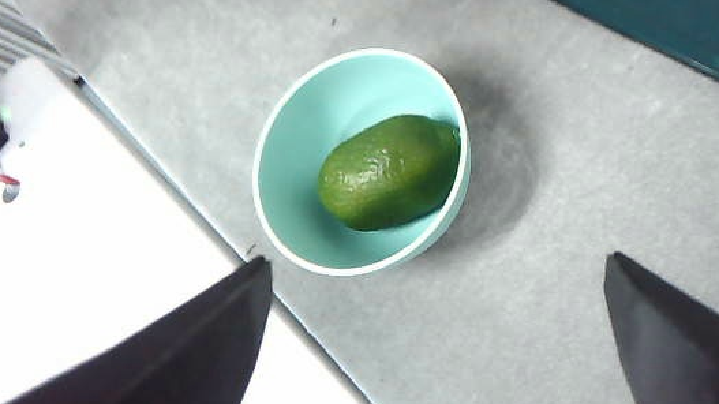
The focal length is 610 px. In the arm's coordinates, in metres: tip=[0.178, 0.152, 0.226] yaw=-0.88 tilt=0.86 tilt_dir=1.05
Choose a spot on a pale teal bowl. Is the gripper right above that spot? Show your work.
Pale teal bowl: pixel (367, 86)
Where the gripper would land: (595, 350)
Offset right in the picture ~ -0.112 m
Offset up in the picture ~ 0.144 m
Picture right, in the arm's axes = (cos(yaw), sin(yaw)) = (cos(-0.88), sin(-0.88)) = (0.637, -0.771)
Picture up, in the arm's axes = (-sin(yaw), cos(yaw)) = (0.771, 0.637)
Move = offset right * picture right + offset up * picture up = -0.112 * (0.637, -0.771) + 0.144 * (0.771, 0.637) = (0.040, 0.178) m
Goal = tip + move = (0.178, 0.152) + (0.040, 0.178) = (0.218, 0.330) m
Distance to move = sqrt(0.040**2 + 0.178**2) = 0.182 m
Lined up (within 0.02 m)? 0.182 >= 0.02, so no
